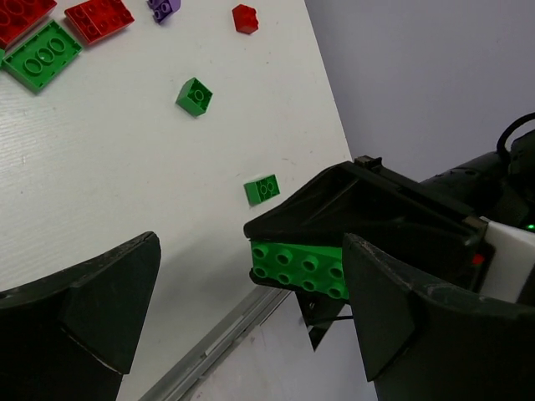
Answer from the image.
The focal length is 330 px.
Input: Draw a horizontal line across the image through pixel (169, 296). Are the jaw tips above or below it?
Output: Above
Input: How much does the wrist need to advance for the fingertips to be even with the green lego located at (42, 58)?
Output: Roughly 20.0 centimeters
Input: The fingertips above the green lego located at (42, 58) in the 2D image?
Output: No
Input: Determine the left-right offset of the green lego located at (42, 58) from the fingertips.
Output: 19.1 centimeters left
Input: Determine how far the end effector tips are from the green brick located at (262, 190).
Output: Roughly 32.8 centimeters
